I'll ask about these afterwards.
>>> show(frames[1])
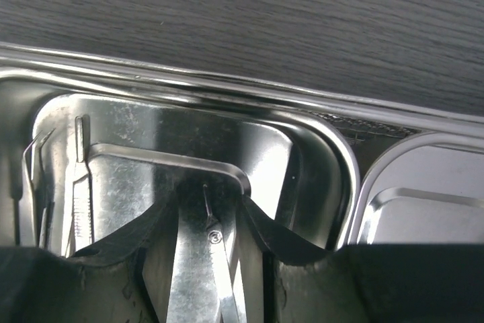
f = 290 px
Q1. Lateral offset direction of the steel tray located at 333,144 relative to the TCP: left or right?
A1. right

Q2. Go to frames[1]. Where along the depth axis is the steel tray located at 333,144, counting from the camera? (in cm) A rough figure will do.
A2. about 11 cm

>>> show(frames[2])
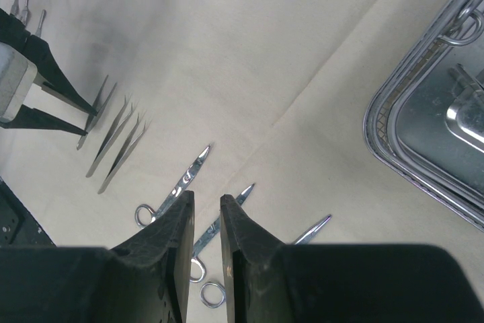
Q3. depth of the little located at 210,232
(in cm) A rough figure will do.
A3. about 30 cm

